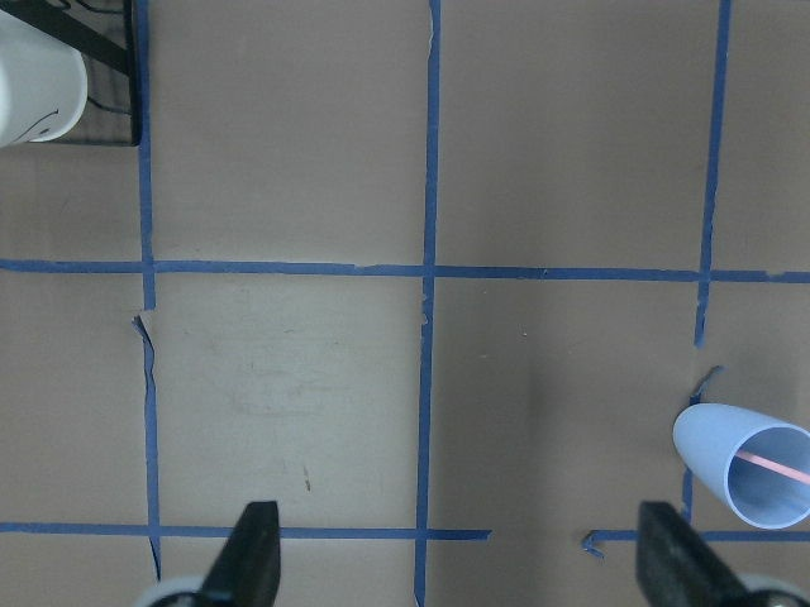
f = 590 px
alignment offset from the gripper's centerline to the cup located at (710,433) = 22.4 cm to the right, 7.7 cm down.
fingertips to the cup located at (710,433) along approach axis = 29.8 cm.
